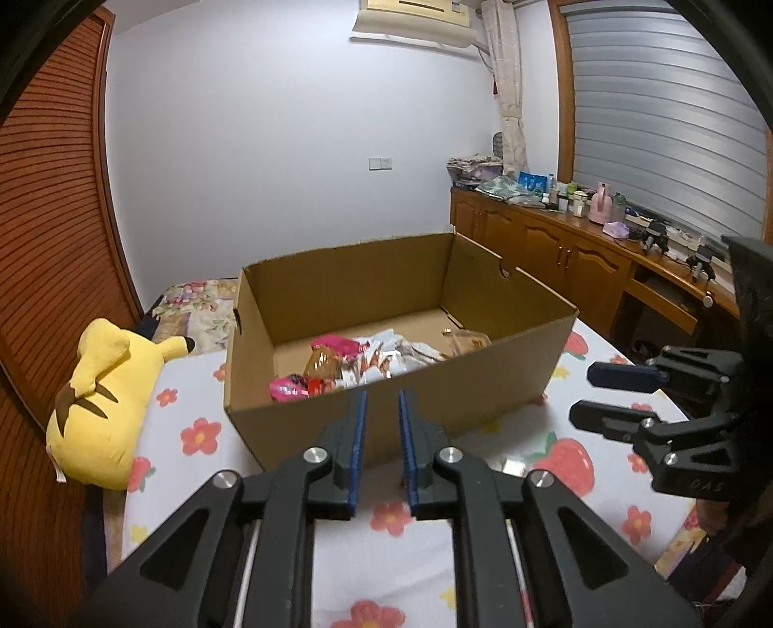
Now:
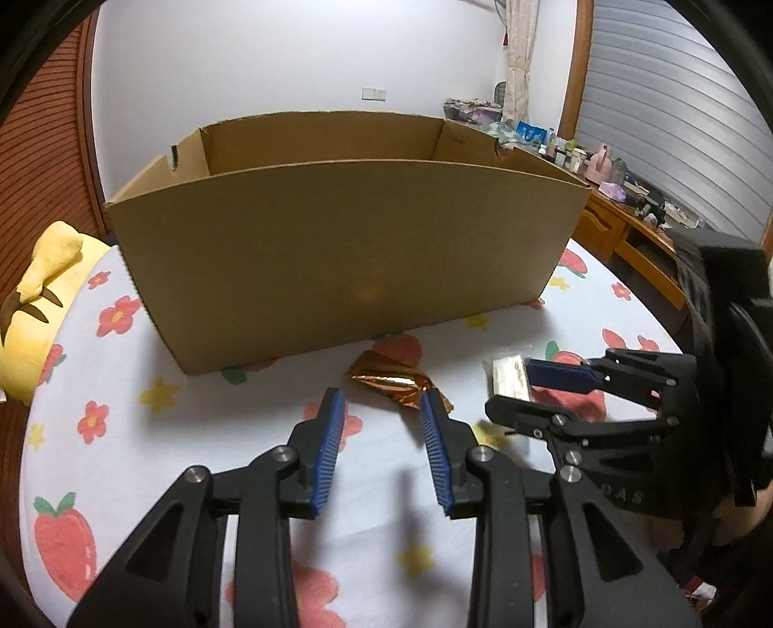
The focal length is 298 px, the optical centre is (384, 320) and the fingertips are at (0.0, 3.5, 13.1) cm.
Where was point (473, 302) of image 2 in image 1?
[487, 413]
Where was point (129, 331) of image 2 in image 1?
[216, 452]
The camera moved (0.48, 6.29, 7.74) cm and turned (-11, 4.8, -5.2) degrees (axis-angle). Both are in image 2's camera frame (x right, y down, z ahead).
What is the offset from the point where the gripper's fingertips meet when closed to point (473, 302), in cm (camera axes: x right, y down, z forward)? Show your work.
Same point in image 1: (487, 413)
Lens distortion: too large to triangulate
Depth by eye ≈ 21.8 cm
Right of the camera ≈ 6.7 cm
Down from the camera ≈ -1.4 cm
From the fingertips = (right, down, depth) − fingertips = (6.7, -1.4, 21.8) − (0.0, 3.5, 13.1) = (6.7, -4.9, 8.7) cm
Is that point where the fingertips would close? no
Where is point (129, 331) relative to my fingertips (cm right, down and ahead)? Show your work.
Same point in image 1: (216, 452)
Lens distortion: too large to triangulate
Depth by eye ≈ 17.8 cm
Right of the camera ≈ -21.1 cm
Down from the camera ≈ 0.9 cm
From the fingertips = (right, down, depth) − fingertips = (-21.1, 0.9, 17.8) − (0.0, 3.5, 13.1) = (-21.1, -2.6, 4.7) cm
Is that point where the fingertips would close? no
